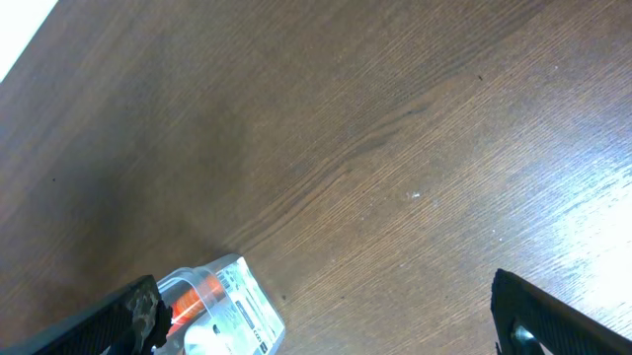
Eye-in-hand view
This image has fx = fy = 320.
Before approaching the container near (227, 321), the arm must first move 8 cm left and 17 cm down.
The container near (227, 321) lies ahead of the gripper tips, along the gripper axis, by 13 cm.
